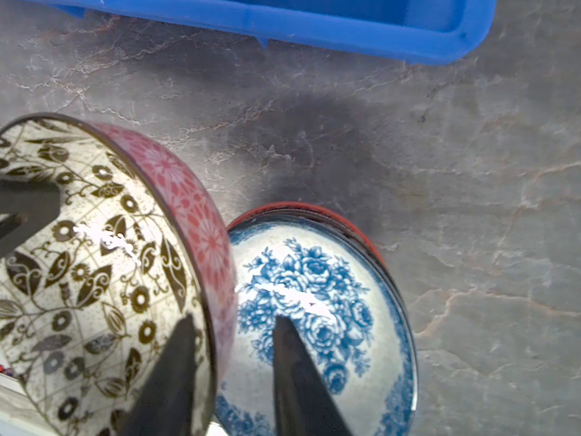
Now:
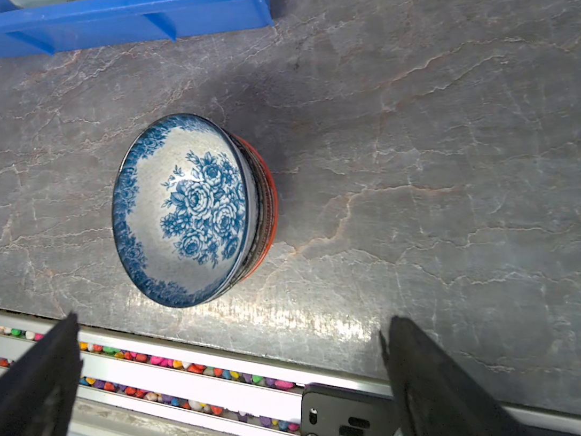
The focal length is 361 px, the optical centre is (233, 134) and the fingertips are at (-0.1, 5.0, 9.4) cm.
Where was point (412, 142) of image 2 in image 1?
[547, 251]
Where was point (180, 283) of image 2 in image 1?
[270, 417]
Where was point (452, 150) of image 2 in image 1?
out of view
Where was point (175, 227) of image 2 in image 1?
[254, 319]
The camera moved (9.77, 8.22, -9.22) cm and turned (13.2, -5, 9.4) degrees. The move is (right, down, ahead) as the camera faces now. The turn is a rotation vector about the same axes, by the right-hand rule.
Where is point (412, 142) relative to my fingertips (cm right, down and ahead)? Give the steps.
In image 1: (547, 251)
Lens distortion: small
Corrected for the turn = (547, 251) rotated by (-13.2, 5, -9.4) degrees = (669, 299)
Disparity in x = 669 - 412 = 257 px
Pixels from centre = 669 - 233 = 436 px
Depth = (focal length * move right - pixels from centre * move ahead) / disparity = (361 * 9.77 - 436 * (-9.22)) / 257 = (3526.97 - (-4019.92)) / 257 = 7546.89 / 257 = 29.4 cm
Right of the camera = (x - centre x) * depth / focal length = (412 - 233) * 29.4 / 361 = 14.6 cm
Down from the camera = (y - centre y) * depth / focal length = (142 - 134) * 29.4 / 361 = 0.7 cm
Offset = (right, down, depth) - fingertips = (14.6, 0.7, 29.4) - (-0.1, 5.0, 9.4) = (14.7, -4.3, 20.0) cm
Would the fingertips close on that exact spot? no
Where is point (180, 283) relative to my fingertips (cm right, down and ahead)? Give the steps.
In image 1: (270, 417)
Lens distortion: small
Corrected for the turn = (270, 417) rotated by (-13.2, 5, -9.4) degrees = (383, 576)
Disparity in y = 576 - 283 = 293 px
Pixels from centre = 576 - 134 = 442 px
Depth = (focal length * move down - pixels from centre * move ahead) / disparity = (361 * 8.22 - 442 * (-9.22)) / 293 = (2967.42 - (-4075.24)) / 293 = 7042.66 / 293 = 24.0 cm
Right of the camera: about -3.6 cm
Down from the camera: about 9.4 cm
Offset = (right, down, depth) - fingertips = (-3.6, 9.4, 24.0) - (-0.1, 5.0, 9.4) = (-3.5, 4.4, 14.6) cm
Would the fingertips close on that exact spot? no
